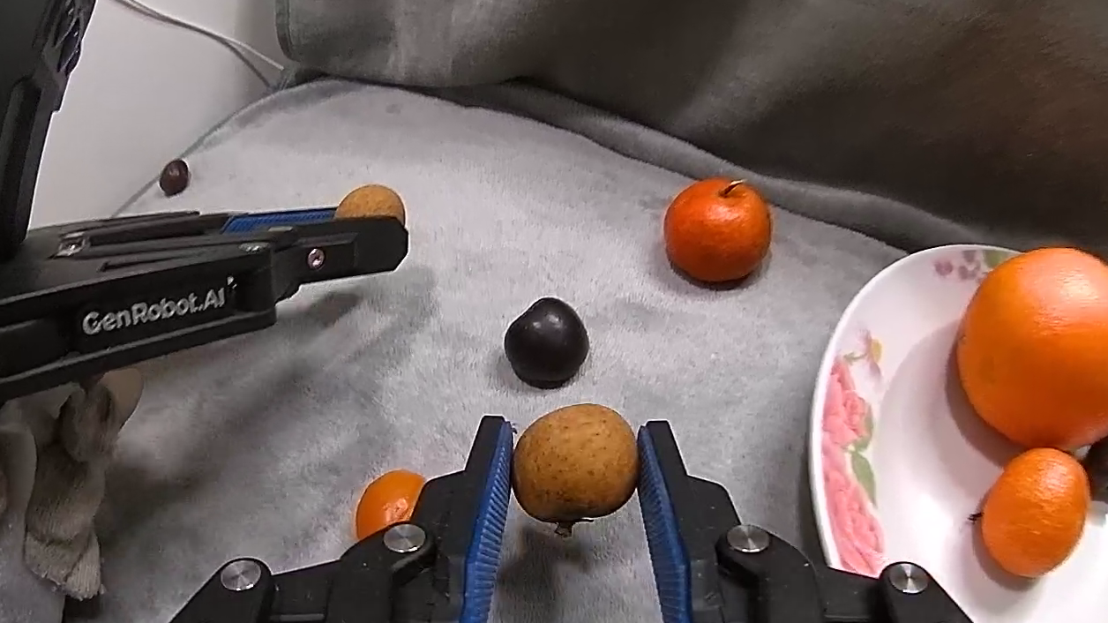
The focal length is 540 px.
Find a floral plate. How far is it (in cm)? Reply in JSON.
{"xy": [905, 463], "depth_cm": 13.7}
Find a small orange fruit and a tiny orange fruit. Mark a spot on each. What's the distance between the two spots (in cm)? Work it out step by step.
Small orange fruit: pixel (719, 220), depth ≈ 18.5 cm
Tiny orange fruit: pixel (390, 499), depth ≈ 13.5 cm
Gap in the image plane ≈ 13.0 cm
Depth gap = 18.5 - 13.5 = 5.0 cm
Straight-line distance = sqrt(gap in the image plane^2 + depth gap^2) = sqrt(13.0^2 + 5.0^2) = 13.9 cm
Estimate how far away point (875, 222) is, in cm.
21.4
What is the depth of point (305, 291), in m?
0.217
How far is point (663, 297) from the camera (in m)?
0.199
